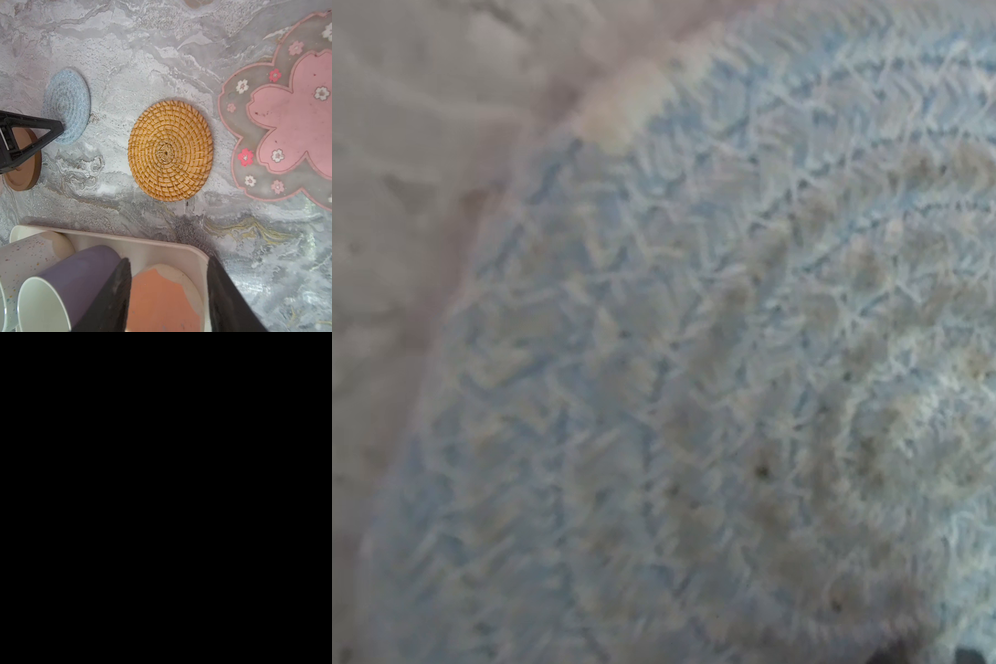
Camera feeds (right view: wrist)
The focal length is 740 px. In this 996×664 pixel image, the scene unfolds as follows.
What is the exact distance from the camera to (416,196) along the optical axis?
0.260ft

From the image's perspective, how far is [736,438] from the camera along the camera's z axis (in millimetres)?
87

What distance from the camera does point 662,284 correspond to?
0.270 feet

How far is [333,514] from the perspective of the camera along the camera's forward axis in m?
0.084

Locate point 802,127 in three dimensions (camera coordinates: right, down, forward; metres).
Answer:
(0.015, -0.021, 0.081)

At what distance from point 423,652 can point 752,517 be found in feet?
0.109

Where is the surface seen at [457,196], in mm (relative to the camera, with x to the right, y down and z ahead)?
(-18, -12, 80)

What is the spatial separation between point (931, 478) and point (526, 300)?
51 millimetres

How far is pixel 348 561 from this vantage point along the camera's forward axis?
0.086 meters

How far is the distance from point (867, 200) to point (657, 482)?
0.037m

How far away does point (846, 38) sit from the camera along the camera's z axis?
80 mm

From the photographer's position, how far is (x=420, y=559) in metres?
0.086

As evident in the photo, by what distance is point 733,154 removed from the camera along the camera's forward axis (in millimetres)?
81

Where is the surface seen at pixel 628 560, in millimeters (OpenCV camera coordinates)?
(-3, 23, 88)

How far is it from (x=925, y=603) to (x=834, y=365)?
3.6 centimetres

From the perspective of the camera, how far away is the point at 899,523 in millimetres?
93

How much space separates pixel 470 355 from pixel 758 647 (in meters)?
0.046

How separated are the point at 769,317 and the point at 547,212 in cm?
2.4
